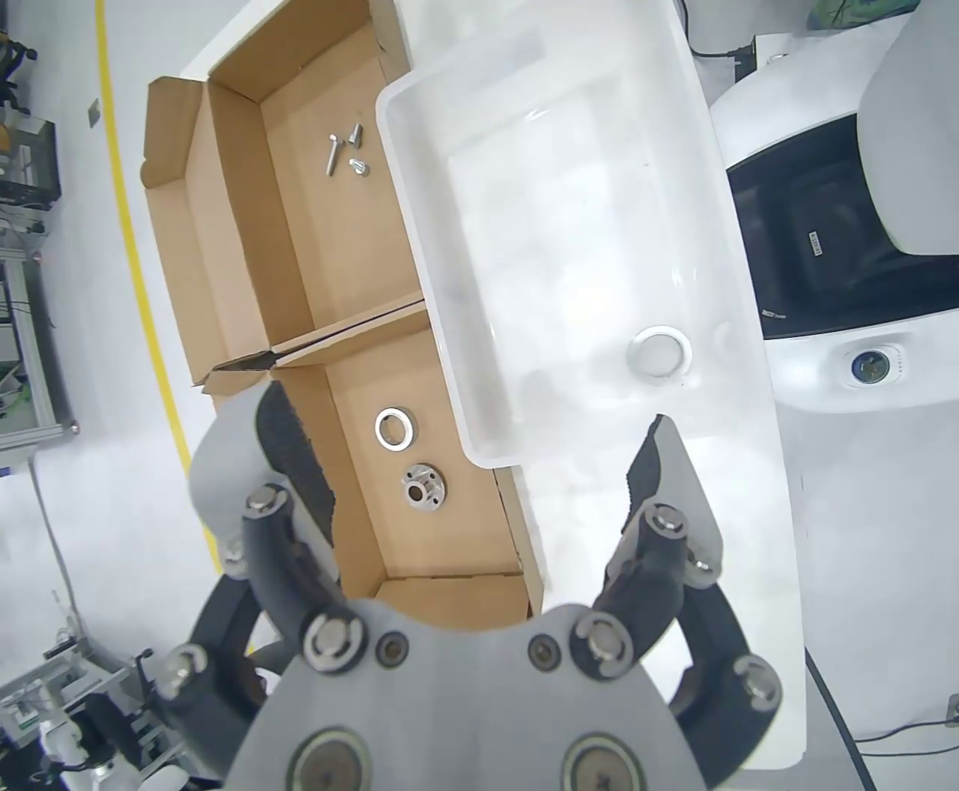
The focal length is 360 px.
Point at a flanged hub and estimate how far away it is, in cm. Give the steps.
Location: (422, 482)
Edges: (419, 463), (431, 511)
Span in pixels = sqrt((431 - 419)**2 + (511 - 463)**2) = 49 px
Physical span ~ 5.6 cm
Distance from the camera = focal length * physical span / span in pixels = 360 * 5.6 / 49 = 41.1 cm
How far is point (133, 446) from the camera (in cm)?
191.6
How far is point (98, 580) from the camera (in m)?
2.423
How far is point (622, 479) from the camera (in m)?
0.330
